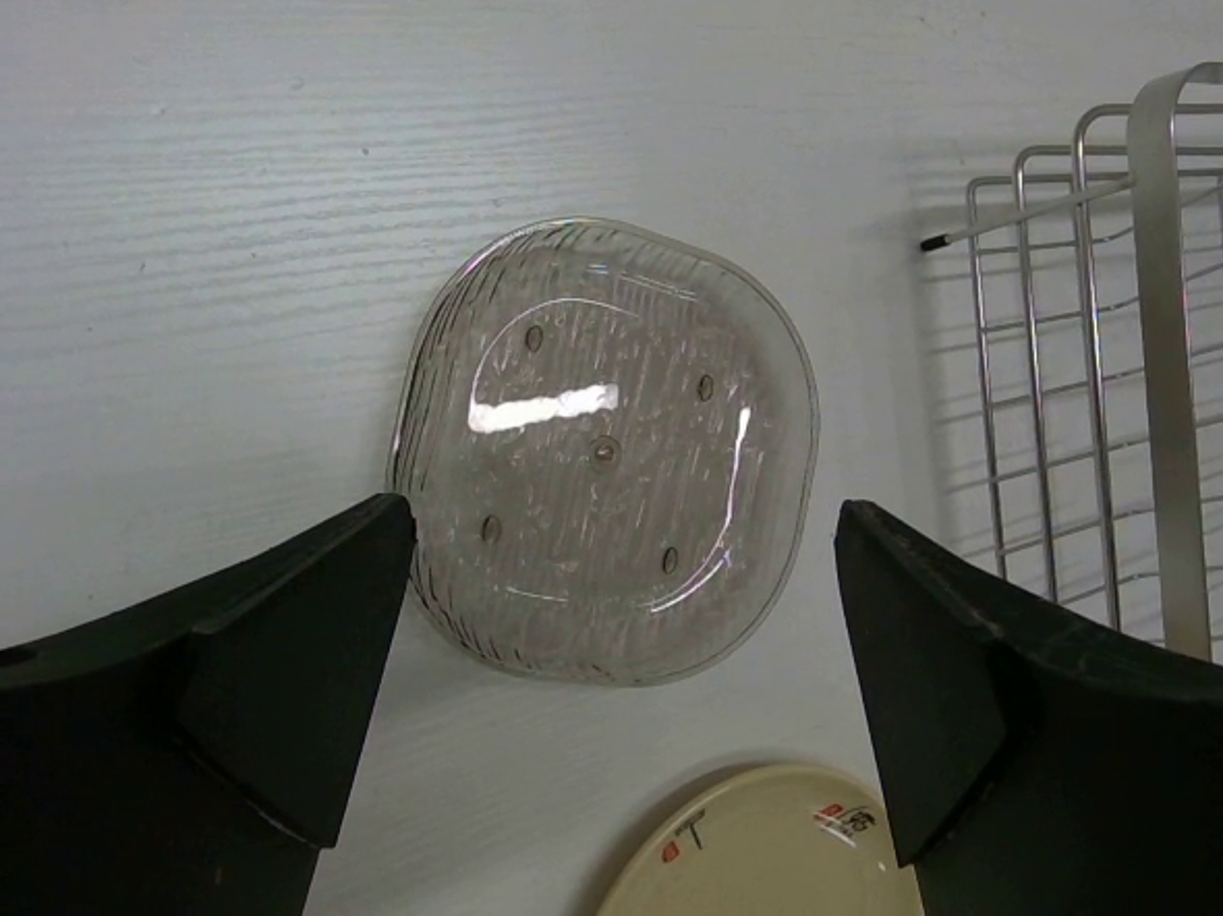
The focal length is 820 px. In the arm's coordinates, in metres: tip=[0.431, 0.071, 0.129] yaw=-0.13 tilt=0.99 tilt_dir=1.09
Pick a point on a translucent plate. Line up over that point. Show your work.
Translucent plate: pixel (600, 450)
Where the gripper would land: (462, 486)
Offset right in the image ~ 0.046 m
Offset up in the image ~ 0.011 m
Image right, in the arm's axes = (cos(yaw), sin(yaw)) = (cos(-0.13), sin(-0.13)) = (0.992, -0.130)
Image up, in the arm's axes = (-sin(yaw), cos(yaw)) = (0.130, 0.992)
Move = offset right * image right + offset up * image up = 0.046 * (0.992, -0.130) + 0.011 * (0.130, 0.992) = (0.047, 0.005) m
Target = tip + move = (0.431, 0.071) + (0.047, 0.005) = (0.478, 0.076) m
Length of the move = sqrt(0.047**2 + 0.005**2) = 0.047 m
Lined up already (within 0.02 m)? 0.047 >= 0.02, so no
